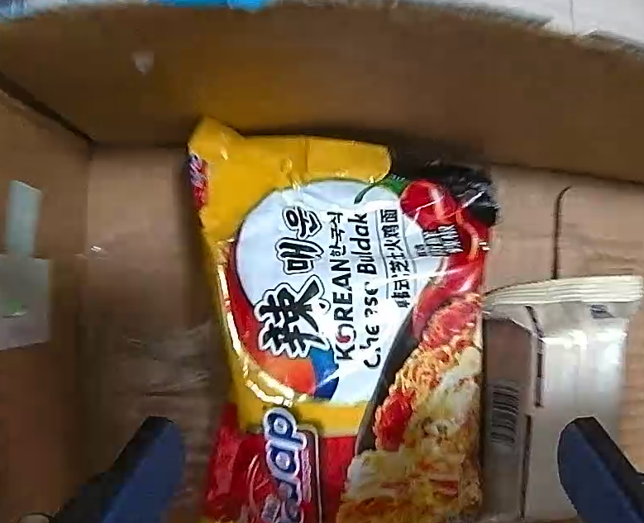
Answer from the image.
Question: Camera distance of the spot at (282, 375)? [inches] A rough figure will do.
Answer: 7

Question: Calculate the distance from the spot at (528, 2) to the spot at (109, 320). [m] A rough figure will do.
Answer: 1.08

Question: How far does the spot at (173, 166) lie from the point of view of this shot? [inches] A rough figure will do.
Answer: 8

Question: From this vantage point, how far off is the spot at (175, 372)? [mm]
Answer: 193

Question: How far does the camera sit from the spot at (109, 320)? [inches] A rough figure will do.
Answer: 8

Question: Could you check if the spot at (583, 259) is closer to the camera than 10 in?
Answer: Yep.

